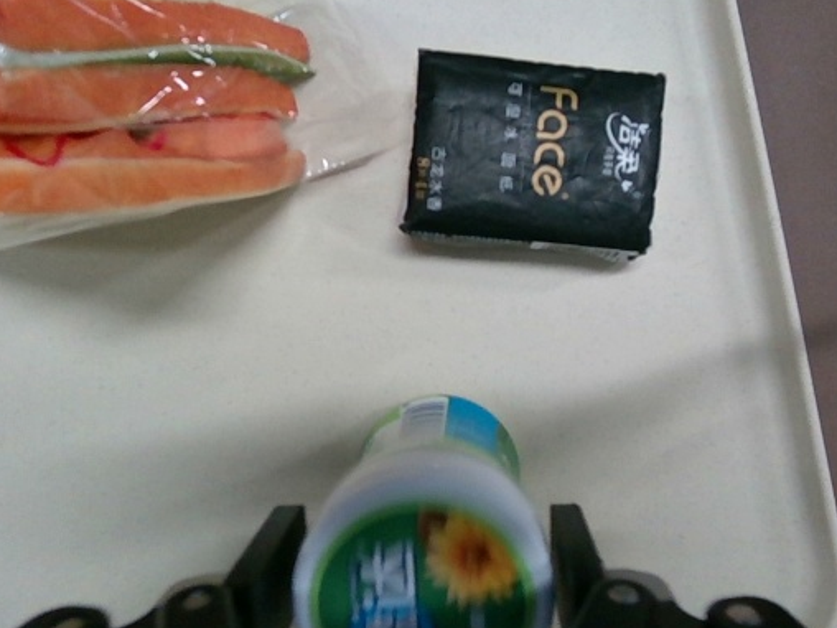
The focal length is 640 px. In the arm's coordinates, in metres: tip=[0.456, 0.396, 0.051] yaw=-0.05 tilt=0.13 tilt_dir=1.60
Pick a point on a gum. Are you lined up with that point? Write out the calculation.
Gum: at (422, 585)
Going straight down, the gripper lands at: (432, 527)
Error right in the picture ≈ 0.000 m
Error up in the picture ≈ -0.002 m
Picture right, in the arm's axes = (cos(yaw), sin(yaw)) = (cos(-0.05), sin(-0.05)) = (0.999, -0.050)
Picture up, in the arm's axes = (-sin(yaw), cos(yaw)) = (0.050, 0.999)
Move = error right · picture right + error up · picture up = 0.000 · (0.999, -0.050) + (-0.002) · (0.050, 0.999) = (0.000, -0.002) m
Target = tip + move = (0.456, 0.396) + (0.000, -0.002) = (0.456, 0.394) m
Length of the move = √(0.000² + (-0.002)²) = 0.002 m
Lined up (within 0.02 m)? 0.002 < 0.02, so yes
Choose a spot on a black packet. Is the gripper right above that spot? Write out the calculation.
Black packet: at (531, 157)
Going straight down, the gripper lands at: (432, 527)
Error right in the picture ≈ 0.027 m
Error up in the picture ≈ 0.095 m
Picture right, in the arm's axes = (cos(yaw), sin(yaw)) = (cos(-0.05), sin(-0.05)) = (0.999, -0.050)
Picture up, in the arm's axes = (-sin(yaw), cos(yaw)) = (0.050, 0.999)
Move = error right · picture right + error up · picture up = 0.027 · (0.999, -0.050) + 0.095 · (0.050, 0.999) = (0.032, 0.094) m
Target = tip + move = (0.456, 0.396) + (0.032, 0.094) = (0.488, 0.490) m
Length of the move = √(0.032² + 0.094²) = 0.099 m
Lined up (within 0.02 m)? 0.099 ≥ 0.02, so no
